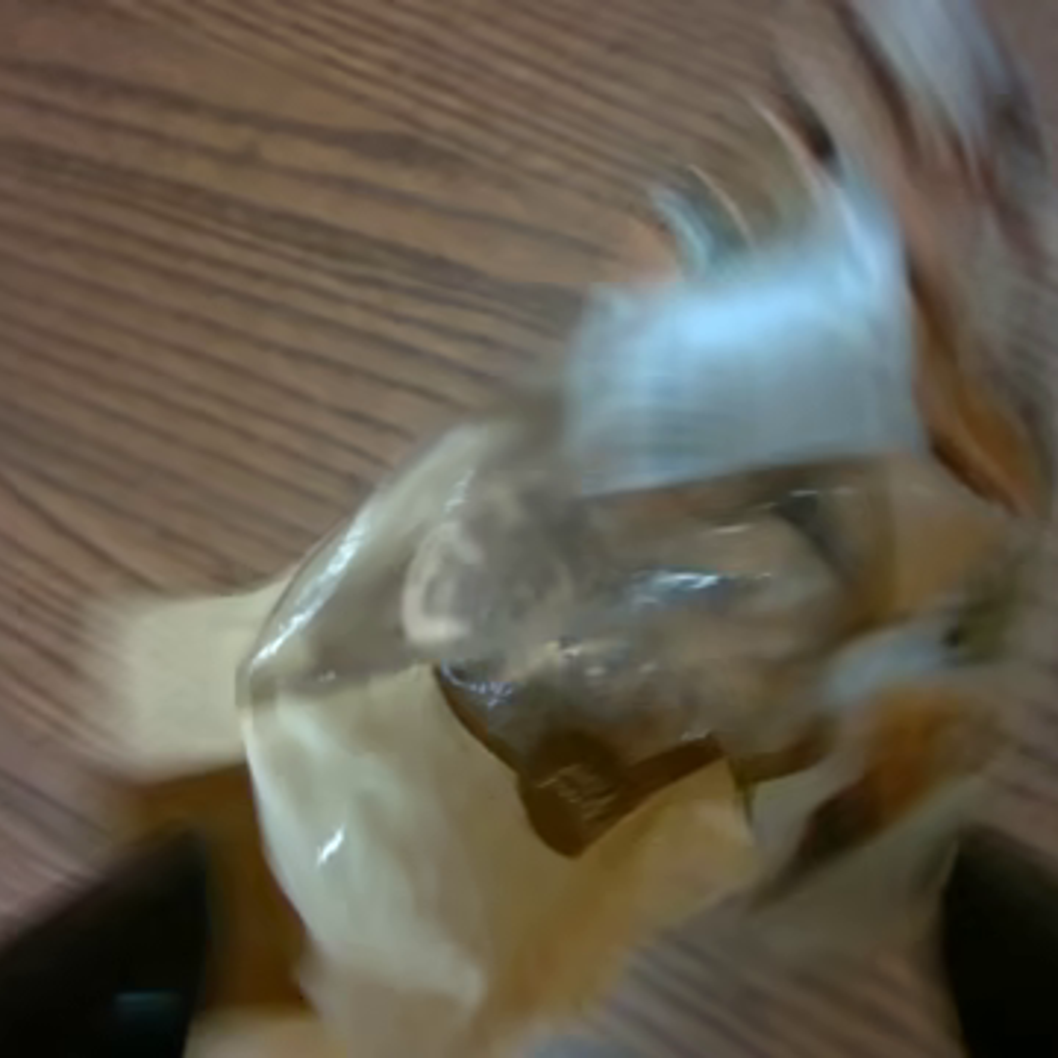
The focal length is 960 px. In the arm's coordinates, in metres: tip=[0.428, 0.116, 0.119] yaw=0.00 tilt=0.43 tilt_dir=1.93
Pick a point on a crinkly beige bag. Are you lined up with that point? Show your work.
Crinkly beige bag: pixel (630, 656)
Spot straight below the gripper: (655, 678)
Error right in the image ≈ -0.005 m
Error up in the image ≈ 0.004 m
Image right, in the arm's axes = (cos(yaw), sin(yaw)) = (cos(0.00), sin(0.00)) = (1.000, 0.000)
Image up, in the arm's axes = (-sin(yaw), cos(yaw)) = (0.000, 1.000)
Move = error right * image right + error up * image up = -0.005 * (1.000, 0.000) + 0.004 * (0.000, 1.000) = (-0.005, 0.004) m
Goal = tip + move = (0.428, 0.116) + (-0.005, 0.004) = (0.423, 0.120) m
Length of the move = sqrt((-0.005)^2 + 0.004^2) = 0.006 m
Lined up (within 0.02 m)? 0.006 < 0.02, so yes
